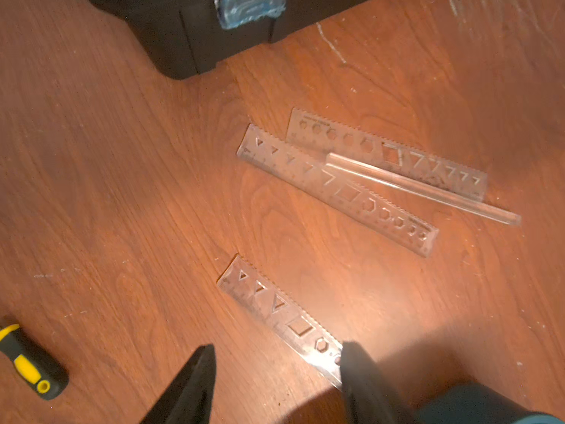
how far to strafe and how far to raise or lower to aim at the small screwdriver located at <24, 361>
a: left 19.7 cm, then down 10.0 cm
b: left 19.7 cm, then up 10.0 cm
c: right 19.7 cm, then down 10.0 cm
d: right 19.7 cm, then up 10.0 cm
a
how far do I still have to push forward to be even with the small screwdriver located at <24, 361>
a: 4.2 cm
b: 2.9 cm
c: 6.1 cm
c
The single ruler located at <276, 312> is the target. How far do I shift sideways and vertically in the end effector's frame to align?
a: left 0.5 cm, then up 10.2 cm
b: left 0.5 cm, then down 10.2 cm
b
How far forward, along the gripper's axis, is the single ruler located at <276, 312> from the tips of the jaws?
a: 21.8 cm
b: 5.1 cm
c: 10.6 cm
c
